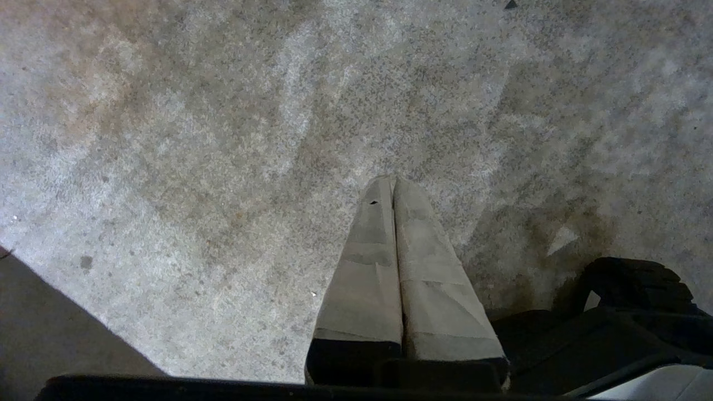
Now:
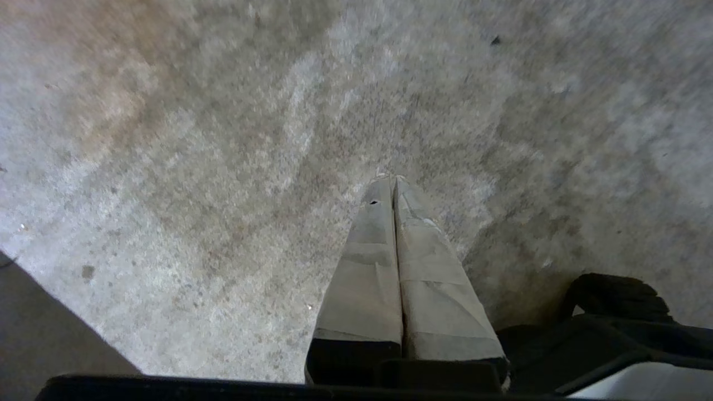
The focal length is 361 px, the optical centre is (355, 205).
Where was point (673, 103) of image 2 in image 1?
[708, 70]
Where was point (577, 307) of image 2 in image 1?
[592, 293]
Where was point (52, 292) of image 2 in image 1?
[52, 282]
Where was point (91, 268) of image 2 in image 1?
[89, 259]
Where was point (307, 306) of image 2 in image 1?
[311, 293]
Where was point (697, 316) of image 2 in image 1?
out of view
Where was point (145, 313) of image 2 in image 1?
[147, 303]
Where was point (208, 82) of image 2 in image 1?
[195, 60]
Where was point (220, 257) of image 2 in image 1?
[220, 245]
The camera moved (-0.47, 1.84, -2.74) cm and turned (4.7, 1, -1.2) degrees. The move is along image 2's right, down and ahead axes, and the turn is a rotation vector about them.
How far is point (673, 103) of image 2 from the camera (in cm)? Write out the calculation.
Same point in image 1: (708, 70)
Lens distortion: small
Corrected for the turn = (708, 70) rotated by (-4.7, -1, 1.2) degrees = (689, 112)
Parallax in x = 689 - 673 = 16 px
Pixels from centre = 689 - 355 = 334 px
Depth = (focal length · move right - pixels from centre · move ahead) / parallax = (361 · (-0.47) - 334 · (-2.74)) / 16 = (-169.67 - (-915.16)) / 16 = 745.49 / 16 = 46.6 cm
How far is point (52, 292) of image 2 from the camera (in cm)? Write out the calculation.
Same point in image 1: (52, 282)
Lens distortion: small
Corrected for the turn = (52, 282) rotated by (-4.7, -1, 1.2) degrees = (33, 308)
Parallax in x = 33 - 52 = -19 px
Pixels from centre = 33 - 355 = -322 px
Depth = (focal length · move right - pixels from centre · move ahead) / parallax = (361 · (-0.47) - (-322) · (-2.74)) / (-19) = (-169.67 - 882.28) / (-19) = -1051.95 / (-19) = 55.4 cm
